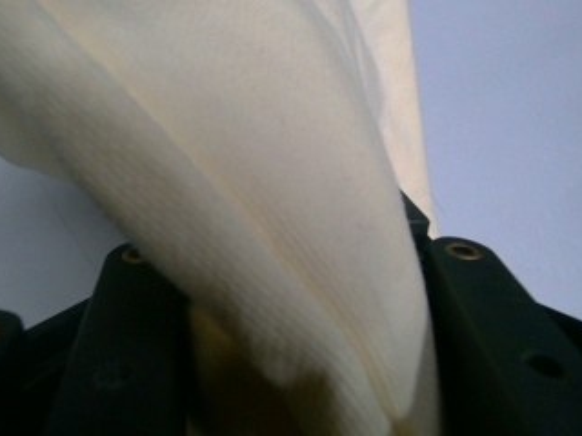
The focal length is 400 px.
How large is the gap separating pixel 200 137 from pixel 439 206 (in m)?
0.167

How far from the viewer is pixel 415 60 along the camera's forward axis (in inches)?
8.73

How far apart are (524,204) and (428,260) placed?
181 mm

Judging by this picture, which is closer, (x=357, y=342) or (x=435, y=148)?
(x=357, y=342)

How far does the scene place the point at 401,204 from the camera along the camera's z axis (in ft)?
0.259

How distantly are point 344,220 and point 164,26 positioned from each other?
45mm

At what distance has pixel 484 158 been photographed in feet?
0.744

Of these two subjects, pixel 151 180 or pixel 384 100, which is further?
pixel 384 100

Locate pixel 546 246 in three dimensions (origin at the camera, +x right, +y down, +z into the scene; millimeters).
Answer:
(142, 16, 231)

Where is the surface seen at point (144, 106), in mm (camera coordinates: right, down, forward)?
(-23, -17, 59)

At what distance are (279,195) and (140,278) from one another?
0.033 m

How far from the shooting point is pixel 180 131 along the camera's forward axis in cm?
6.1

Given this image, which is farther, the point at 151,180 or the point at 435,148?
the point at 435,148

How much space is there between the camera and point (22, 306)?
0.117 meters

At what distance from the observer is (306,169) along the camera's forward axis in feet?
0.219

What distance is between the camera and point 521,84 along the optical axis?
10.24 inches

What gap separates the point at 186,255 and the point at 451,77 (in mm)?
223

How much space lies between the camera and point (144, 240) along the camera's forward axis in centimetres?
5.9

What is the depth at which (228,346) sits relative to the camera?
0.067 m

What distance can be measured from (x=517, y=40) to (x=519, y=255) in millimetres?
150

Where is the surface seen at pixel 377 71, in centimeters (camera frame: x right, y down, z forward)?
(4.3, -7.3, 19.9)
